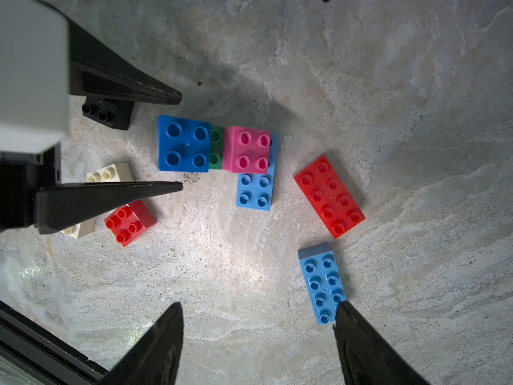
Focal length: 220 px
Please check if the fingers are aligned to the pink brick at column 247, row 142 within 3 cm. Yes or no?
No
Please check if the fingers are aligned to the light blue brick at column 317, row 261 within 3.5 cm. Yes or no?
No
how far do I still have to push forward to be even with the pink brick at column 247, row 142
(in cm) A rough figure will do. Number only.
10
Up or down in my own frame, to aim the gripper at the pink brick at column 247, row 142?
up
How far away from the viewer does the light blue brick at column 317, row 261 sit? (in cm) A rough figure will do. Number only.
19
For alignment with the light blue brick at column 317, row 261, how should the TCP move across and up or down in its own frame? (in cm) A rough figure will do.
right: 5, down: 5
